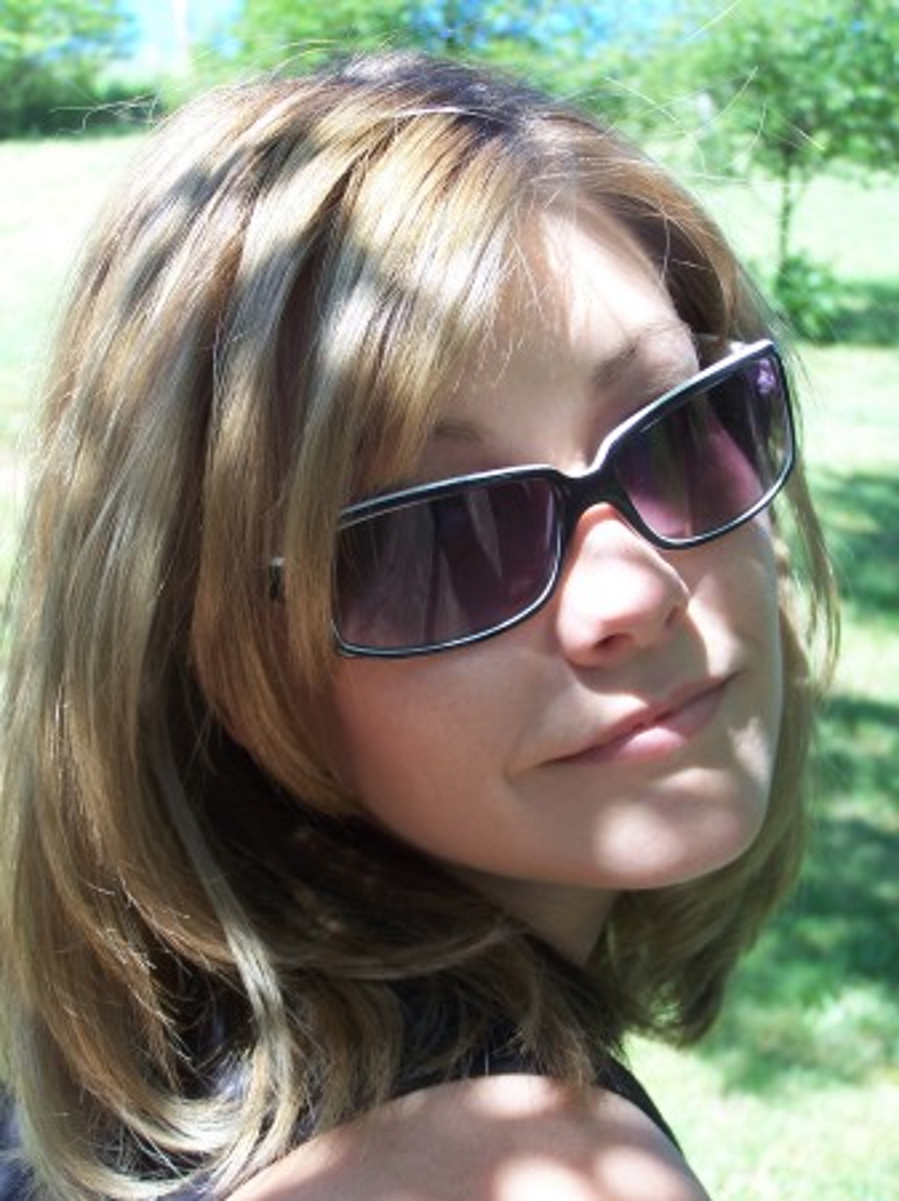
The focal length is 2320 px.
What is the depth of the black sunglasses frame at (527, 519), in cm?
64.2
